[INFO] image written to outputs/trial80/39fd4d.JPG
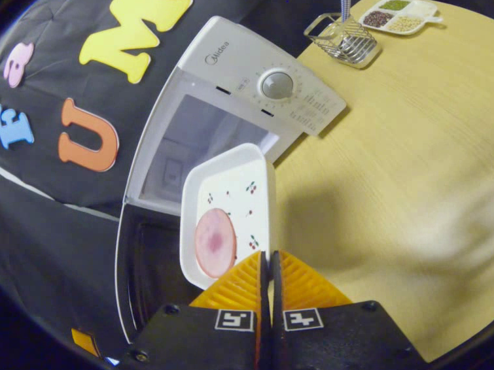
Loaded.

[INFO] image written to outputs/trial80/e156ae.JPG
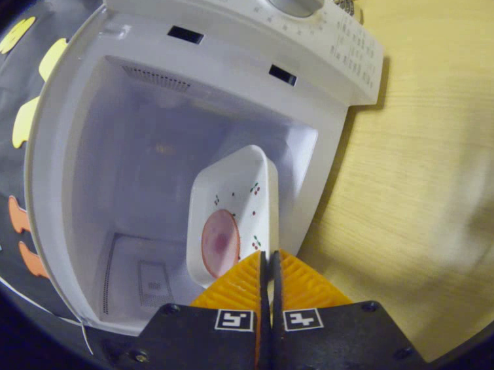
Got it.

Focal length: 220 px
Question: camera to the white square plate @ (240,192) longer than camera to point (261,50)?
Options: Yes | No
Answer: Yes

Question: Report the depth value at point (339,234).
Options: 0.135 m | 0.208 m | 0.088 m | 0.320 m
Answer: 0.208 m

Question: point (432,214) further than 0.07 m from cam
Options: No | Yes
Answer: Yes

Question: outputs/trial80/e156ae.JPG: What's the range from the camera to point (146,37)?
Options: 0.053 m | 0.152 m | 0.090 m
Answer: 0.090 m

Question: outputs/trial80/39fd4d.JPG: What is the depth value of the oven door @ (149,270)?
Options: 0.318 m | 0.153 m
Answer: 0.318 m

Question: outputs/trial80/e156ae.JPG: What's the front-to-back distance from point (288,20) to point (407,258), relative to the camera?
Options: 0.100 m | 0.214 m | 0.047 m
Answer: 0.047 m

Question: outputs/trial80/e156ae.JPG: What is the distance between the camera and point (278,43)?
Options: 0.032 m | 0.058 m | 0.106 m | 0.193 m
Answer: 0.106 m

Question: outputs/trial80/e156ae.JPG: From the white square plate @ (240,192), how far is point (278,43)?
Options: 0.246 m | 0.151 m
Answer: 0.151 m

